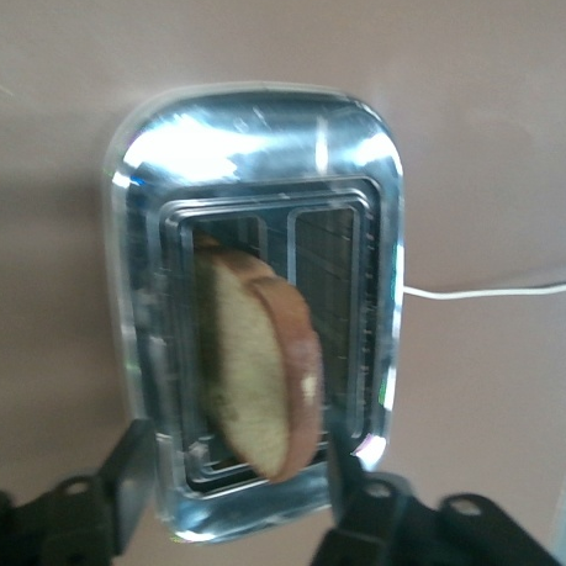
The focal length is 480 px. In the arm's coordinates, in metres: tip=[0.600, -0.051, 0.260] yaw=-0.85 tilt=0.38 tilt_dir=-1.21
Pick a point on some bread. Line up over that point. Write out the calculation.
Bread: at (253, 361)
Spot straight below the gripper: (192, 350)
Error right in the picture ≈ 0.022 m
Error up in the picture ≈ 0.004 m
Picture right, in the arm's axes = (cos(yaw), sin(yaw)) = (cos(-0.85), sin(-0.85)) = (0.660, -0.751)
Picture up, in the arm's axes = (-sin(yaw), cos(yaw)) = (0.751, 0.660)
Move = error right × picture right + error up × picture up = 0.022 × (0.660, -0.751) + 0.004 × (0.751, 0.660) = (0.018, -0.014) m
New position = tip + move = (0.600, -0.051) + (0.018, -0.014) = (0.618, -0.065) m
Distance to move = √(0.018² + (-0.014)²) = 0.023 m
Lined up before the move (within 0.02 m)? 0.023 ≥ 0.02, so no
